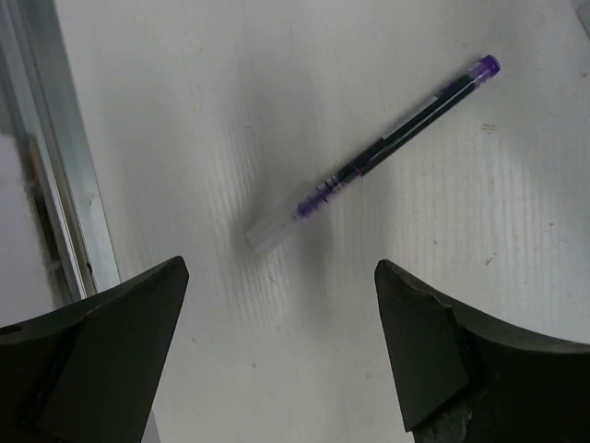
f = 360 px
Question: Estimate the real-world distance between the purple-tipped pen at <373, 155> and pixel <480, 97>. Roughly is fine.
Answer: 6 cm

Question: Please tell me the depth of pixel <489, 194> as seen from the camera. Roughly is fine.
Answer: 18 cm

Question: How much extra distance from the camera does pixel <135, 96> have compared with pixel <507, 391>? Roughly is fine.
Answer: 12 cm

